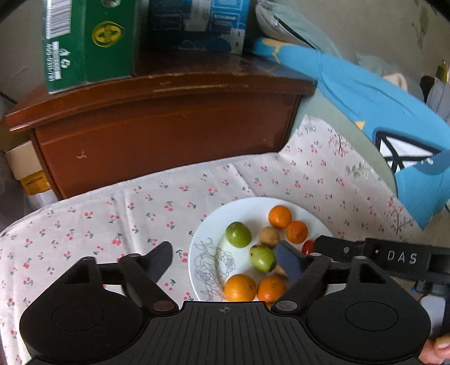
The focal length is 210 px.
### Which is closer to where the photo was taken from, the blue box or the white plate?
the white plate

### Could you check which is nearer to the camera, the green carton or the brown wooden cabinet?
the green carton

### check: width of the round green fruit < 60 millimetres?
yes

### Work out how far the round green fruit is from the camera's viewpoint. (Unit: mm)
247 millimetres

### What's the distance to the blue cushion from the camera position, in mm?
237 millimetres

